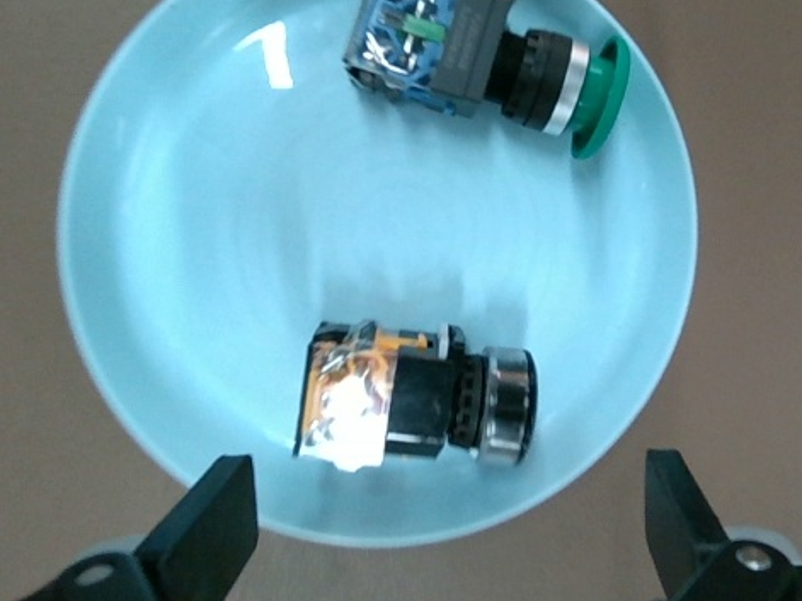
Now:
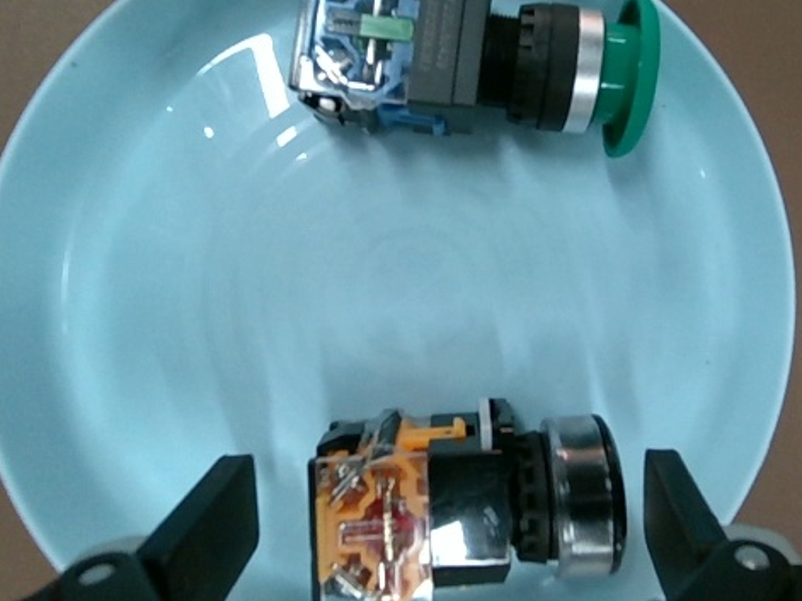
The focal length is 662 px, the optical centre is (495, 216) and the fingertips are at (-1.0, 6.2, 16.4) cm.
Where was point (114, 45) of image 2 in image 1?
out of view
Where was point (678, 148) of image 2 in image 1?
[628, 161]
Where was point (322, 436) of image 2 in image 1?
[317, 329]
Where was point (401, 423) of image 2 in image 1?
[376, 330]
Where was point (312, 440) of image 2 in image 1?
[308, 331]
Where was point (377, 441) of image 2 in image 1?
[359, 339]
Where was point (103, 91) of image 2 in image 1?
[188, 31]
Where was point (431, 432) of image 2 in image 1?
[400, 340]
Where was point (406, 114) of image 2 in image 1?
[426, 96]
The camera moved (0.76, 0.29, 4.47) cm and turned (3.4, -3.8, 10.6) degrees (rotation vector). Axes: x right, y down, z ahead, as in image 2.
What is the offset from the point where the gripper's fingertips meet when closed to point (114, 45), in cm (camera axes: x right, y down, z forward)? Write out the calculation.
In image 1: out of view, so can't triangulate
Estimated depth ≈ 14.6 cm
Right of the camera = (x - centre x) × depth / focal length = (114 - 495) × 14.6 / 662 = -8.4 cm
Down from the camera = (y - centre y) × depth / focal length = (45 - 216) × 14.6 / 662 = -3.8 cm
From the fingertips = (right, down, depth) - fingertips = (-8.4, -3.8, 14.6) - (-1.0, 6.2, 16.4) = (-7.4, -10.0, -1.8) cm
Would closing now pinch that exact spot? no
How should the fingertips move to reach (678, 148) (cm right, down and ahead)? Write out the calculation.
In image 1: (628, 161)
Lens distortion: small
With the camera's turn undone = (628, 161) rotated by (-3.4, 3.8, -10.6) degrees = (664, 172)
Shift in y = 172 - 148 = 24 px
Pixels from centre = 172 - 216 = -44 px
Depth = (focal length × move down - pixels from centre × move ahead) / shift = (662 × 0.29 - (-44) × 4.47) / 24 = (191.98 - (-196.68)) / 24 = 388.66 / 24 = 16.2 cm
Right of the camera = (x - centre x) × depth / focal length = (678 - 495) × 16.2 / 662 = 4.5 cm
Down from the camera = (y - centre y) × depth / focal length = (148 - 216) × 16.2 / 662 = -1.7 cm
From the fingertips = (right, down, depth) - fingertips = (4.5, -1.7, 16.2) - (-1.0, 6.2, 16.4) = (5.5, -7.9, -0.2) cm
Would closing now pinch that exact spot? no
